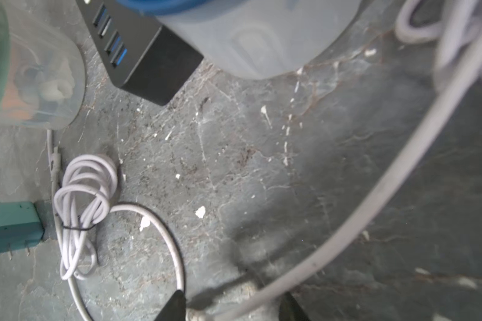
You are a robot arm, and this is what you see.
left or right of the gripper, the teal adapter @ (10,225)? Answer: left
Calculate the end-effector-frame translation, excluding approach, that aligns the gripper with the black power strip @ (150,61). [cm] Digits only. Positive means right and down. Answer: [-4.3, -9.3]
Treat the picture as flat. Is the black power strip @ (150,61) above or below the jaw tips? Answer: above
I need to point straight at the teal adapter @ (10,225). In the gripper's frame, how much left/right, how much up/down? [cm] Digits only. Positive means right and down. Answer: [-22.8, 4.0]
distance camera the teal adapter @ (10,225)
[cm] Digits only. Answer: 20.7
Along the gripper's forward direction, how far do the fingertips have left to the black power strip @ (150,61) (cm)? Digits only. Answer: 5.3
